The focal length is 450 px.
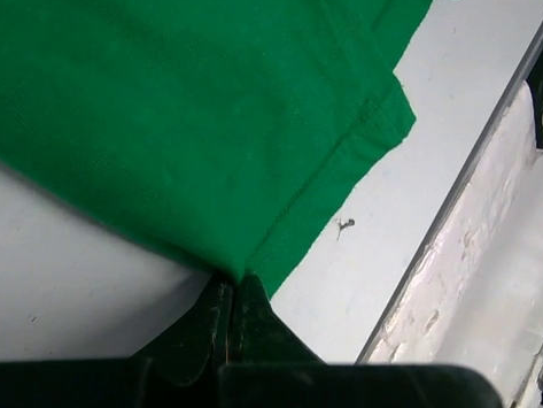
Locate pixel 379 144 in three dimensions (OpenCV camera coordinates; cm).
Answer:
(4.3, -2.3, 18.1)

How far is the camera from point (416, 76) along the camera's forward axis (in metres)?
0.21

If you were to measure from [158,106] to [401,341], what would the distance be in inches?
8.11

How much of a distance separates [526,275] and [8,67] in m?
0.51

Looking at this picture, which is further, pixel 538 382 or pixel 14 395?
pixel 538 382

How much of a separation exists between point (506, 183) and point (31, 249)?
1.055 feet

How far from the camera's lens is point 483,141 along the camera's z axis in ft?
0.96

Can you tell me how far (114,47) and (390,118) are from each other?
11.3 cm

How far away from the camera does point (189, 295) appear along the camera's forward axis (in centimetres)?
13.9

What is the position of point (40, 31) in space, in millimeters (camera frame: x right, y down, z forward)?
(-47, -35, 92)

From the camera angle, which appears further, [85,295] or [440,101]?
[440,101]

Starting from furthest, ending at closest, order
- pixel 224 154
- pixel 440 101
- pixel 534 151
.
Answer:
pixel 534 151 > pixel 440 101 > pixel 224 154

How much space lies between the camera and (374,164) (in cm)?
20.1

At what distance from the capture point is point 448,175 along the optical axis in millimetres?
262

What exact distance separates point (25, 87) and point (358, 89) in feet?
0.37

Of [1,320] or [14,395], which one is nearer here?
[14,395]

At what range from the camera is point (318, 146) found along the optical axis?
161 millimetres

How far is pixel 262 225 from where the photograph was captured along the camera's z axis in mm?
152

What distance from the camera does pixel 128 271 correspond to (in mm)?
120

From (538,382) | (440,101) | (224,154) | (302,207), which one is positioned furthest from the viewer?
(538,382)

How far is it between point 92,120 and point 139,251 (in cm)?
3.8

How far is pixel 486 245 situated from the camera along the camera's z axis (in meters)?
0.33

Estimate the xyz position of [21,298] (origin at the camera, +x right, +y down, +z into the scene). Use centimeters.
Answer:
(-5.8, 2.2, 10.1)
